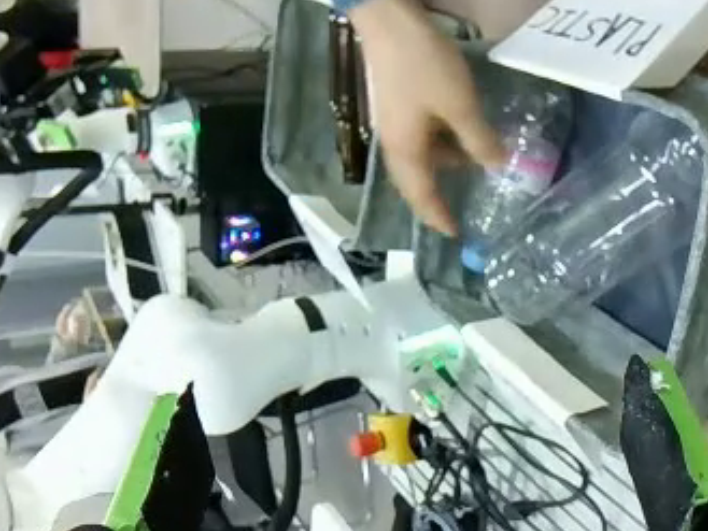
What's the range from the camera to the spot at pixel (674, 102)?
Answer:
around 42 centimeters
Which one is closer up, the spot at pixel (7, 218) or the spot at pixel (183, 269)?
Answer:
the spot at pixel (7, 218)
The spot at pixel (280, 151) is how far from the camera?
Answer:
around 90 centimeters
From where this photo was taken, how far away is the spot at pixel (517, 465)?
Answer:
around 93 centimeters
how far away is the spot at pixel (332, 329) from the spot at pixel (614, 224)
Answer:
around 50 centimeters
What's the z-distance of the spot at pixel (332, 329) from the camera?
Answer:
around 98 centimeters
